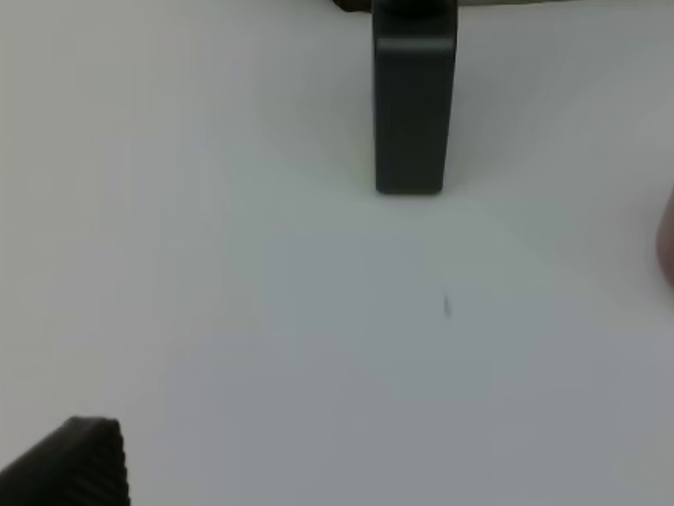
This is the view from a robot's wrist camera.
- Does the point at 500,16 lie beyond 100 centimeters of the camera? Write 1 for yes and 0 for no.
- 0
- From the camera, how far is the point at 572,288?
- 41.4 centimeters
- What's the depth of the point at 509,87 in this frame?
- 48.5 centimeters
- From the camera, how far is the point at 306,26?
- 51.4 centimeters
